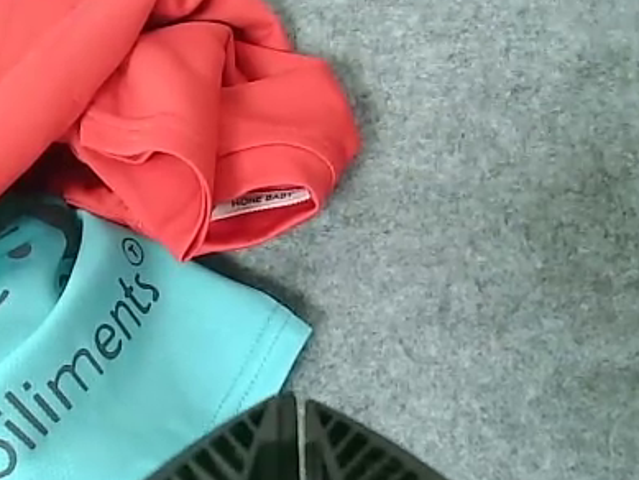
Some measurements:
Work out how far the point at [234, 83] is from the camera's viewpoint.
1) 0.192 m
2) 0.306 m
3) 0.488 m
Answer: 2
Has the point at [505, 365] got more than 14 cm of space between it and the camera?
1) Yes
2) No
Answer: 1
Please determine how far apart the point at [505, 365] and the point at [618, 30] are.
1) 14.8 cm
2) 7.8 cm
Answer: 1
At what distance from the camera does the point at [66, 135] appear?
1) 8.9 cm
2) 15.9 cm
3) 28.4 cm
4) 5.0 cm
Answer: 3
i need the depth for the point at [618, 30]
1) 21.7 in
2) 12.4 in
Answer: 2
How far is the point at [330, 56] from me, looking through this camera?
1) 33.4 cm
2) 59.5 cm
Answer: 1
